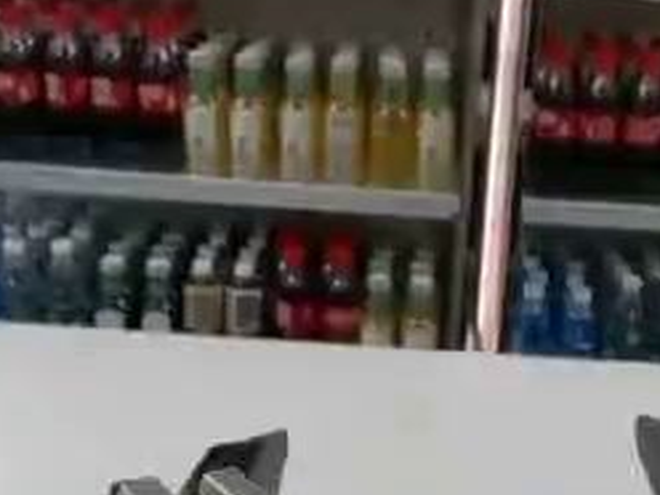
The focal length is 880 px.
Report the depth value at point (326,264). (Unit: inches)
around 57.4 inches
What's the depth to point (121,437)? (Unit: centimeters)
around 53.4 centimeters
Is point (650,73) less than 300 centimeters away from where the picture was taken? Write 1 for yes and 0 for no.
1
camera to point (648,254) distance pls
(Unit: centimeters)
around 152.3 centimeters
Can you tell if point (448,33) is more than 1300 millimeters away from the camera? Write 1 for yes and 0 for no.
1
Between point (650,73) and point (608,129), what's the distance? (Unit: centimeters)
around 11.1 centimeters
